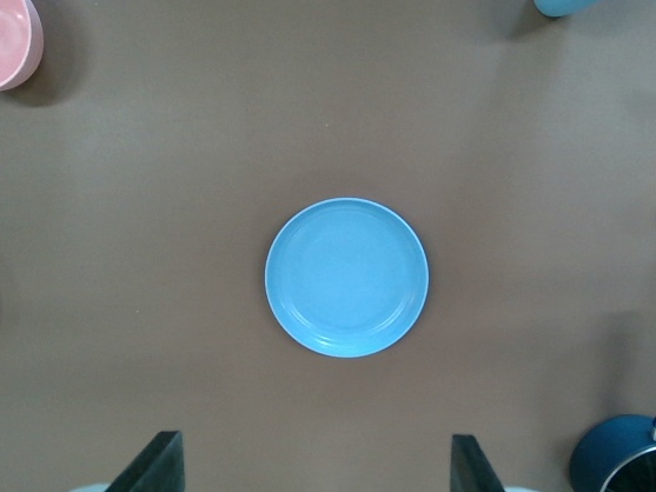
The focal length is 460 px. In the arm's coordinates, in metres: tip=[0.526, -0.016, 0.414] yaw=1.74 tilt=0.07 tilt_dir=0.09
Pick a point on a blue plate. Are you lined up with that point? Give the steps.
Blue plate: at (346, 274)
Where the gripper would land: (341, 265)
Offset right in the picture: about 0.007 m
Offset up in the picture: about -0.011 m
Picture right, in the arm's axes = (cos(yaw), sin(yaw)) = (cos(1.74), sin(1.74)) = (-0.168, 0.986)
Picture up, in the arm's axes = (-sin(yaw), cos(yaw)) = (-0.986, -0.168)
Move = offset right * picture right + offset up * picture up = 0.007 * (-0.168, 0.986) + (-0.011) * (-0.986, -0.168) = (0.010, 0.009) m
Goal = tip + move = (0.526, -0.016) + (0.010, 0.009) = (0.536, -0.007) m
Distance to move = sqrt(0.010^2 + 0.009^2) = 0.013 m
Lined up (within 0.02 m)? 0.013 < 0.02, so yes
